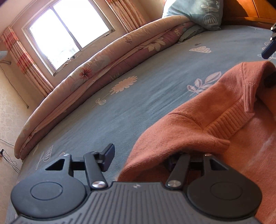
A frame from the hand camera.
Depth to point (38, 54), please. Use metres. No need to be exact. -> I'd estimate 1.69 metres.
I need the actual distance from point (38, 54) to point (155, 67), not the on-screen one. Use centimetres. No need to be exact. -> They're about 244 centimetres apart.
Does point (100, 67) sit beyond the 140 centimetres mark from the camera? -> no
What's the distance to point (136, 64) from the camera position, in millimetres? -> About 746 millimetres.
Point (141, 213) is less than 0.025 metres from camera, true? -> no
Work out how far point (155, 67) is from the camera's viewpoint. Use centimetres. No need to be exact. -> It's roughly 56 centimetres from the lens.
